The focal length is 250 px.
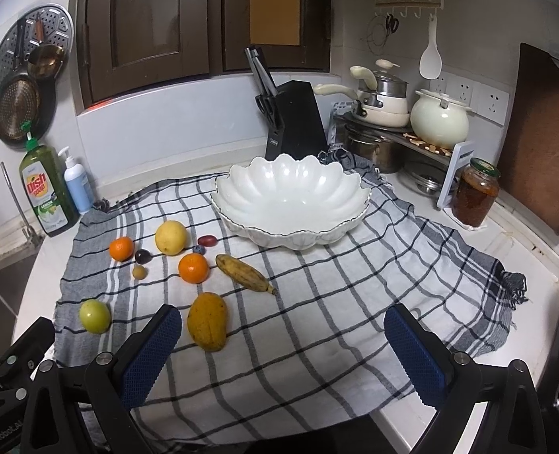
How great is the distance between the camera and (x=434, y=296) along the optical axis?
0.999 ft

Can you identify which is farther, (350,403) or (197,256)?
(197,256)

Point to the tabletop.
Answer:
[523,252]

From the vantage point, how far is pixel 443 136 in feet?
1.495

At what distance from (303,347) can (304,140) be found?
514 millimetres

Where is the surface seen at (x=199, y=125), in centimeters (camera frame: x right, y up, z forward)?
(-21.3, 27.1, 59.3)

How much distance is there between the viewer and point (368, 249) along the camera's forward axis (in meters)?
0.398

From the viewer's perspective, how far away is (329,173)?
516 millimetres

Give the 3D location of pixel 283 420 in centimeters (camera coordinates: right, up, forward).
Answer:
(0.4, -20.2, 19.8)

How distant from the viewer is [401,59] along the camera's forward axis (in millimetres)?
530

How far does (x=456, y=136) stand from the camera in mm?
440

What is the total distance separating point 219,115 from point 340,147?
389mm

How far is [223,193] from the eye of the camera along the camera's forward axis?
1.493 ft

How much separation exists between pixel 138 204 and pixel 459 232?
0.743 m

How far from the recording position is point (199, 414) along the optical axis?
195 millimetres

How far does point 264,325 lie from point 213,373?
0.294 ft

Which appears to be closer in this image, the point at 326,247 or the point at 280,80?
the point at 326,247
